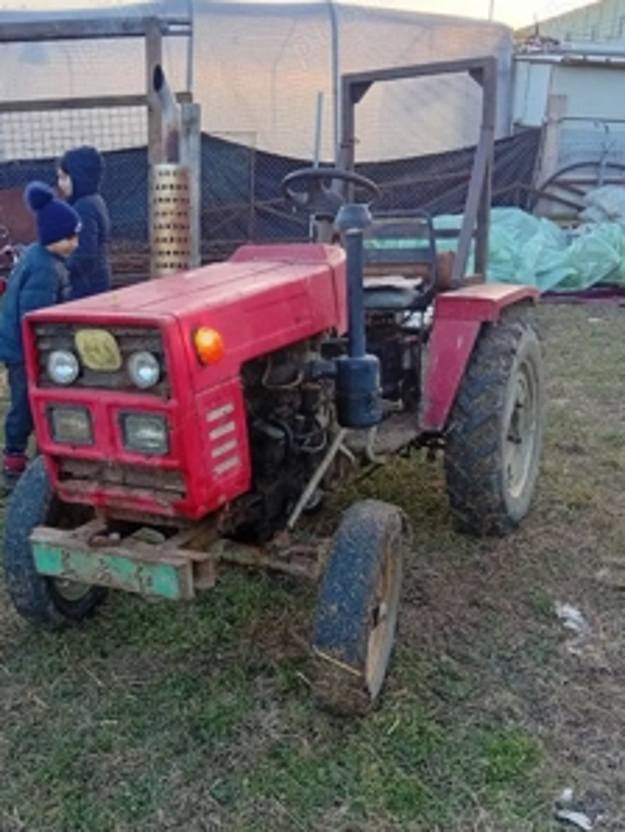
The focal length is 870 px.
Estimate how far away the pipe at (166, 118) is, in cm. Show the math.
Opposite edges: (161, 65), (174, 163)
Actual size: about 29.4 cm
Size in the image = sqrt((174 - 161)^2 + (163 - 65)^2) = 99 px
Depth = focal length * actual size / size in the image = 870 * 29.4 / 99 = 258.4 cm
